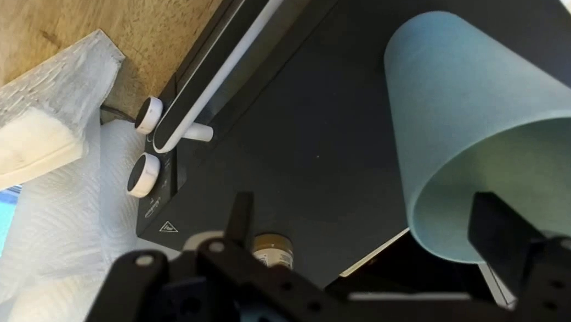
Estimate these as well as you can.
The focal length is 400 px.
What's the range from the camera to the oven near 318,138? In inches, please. 11.9 inches
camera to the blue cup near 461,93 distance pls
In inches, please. 6.6 inches
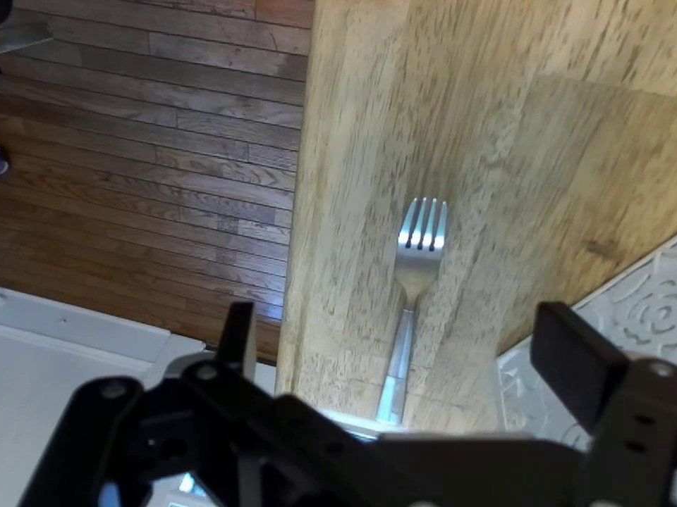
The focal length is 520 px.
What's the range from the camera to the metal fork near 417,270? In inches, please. 12.5 inches
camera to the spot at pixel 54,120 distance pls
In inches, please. 55.8 inches
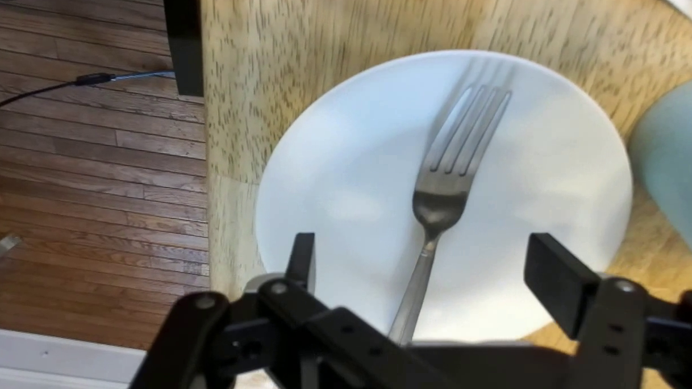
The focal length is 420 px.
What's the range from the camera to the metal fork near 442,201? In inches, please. 8.1 inches
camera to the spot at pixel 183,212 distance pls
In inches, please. 54.8 inches
